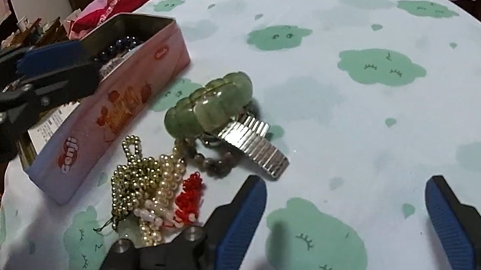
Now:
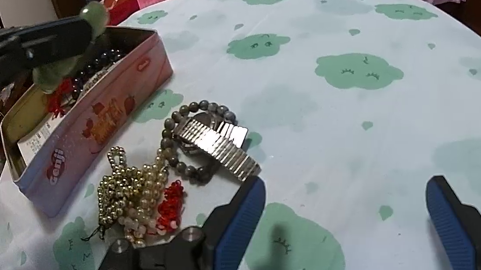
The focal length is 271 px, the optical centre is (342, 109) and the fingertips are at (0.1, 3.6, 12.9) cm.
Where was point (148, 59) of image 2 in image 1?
[166, 47]
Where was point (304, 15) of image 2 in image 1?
[325, 8]
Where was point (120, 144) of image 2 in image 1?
[136, 133]
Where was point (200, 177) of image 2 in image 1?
[218, 170]
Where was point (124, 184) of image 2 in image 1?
[140, 174]
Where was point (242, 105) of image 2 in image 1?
[265, 97]
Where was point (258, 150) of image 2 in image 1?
[281, 144]
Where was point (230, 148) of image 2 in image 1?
[258, 141]
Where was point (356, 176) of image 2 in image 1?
[379, 173]
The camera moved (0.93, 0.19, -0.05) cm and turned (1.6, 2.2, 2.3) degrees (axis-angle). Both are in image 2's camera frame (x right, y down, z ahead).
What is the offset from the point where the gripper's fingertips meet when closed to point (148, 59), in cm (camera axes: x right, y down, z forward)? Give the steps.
Match in image 1: (166, 47)
Lens distortion: too large to triangulate
Estimated depth ~ 19.6 cm
Right of the camera ~ -17.6 cm
Down from the camera ~ -4.6 cm
From the fingertips = (right, down, depth) - fingertips = (-17.6, -4.6, 19.6) - (0.1, 3.6, 12.9) = (-17.7, -8.2, 6.7) cm
Would closing now pinch that exact spot? no
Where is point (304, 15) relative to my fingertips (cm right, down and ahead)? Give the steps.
Match in image 1: (325, 8)
Lens distortion: small
Corrected for the turn = (325, 8) rotated by (-1.6, -2.2, -2.3) degrees = (311, 17)
Parallax in x = 311 - 304 = 7 px, too small to triangulate
Estimated depth ~ 28.8 cm
Right of the camera ~ -4.3 cm
Down from the camera ~ -10.6 cm
From the fingertips = (right, down, depth) - fingertips = (-4.3, -10.6, 28.8) - (0.1, 3.6, 12.9) = (-4.4, -14.2, 15.9) cm
Would closing now pinch that exact spot? no
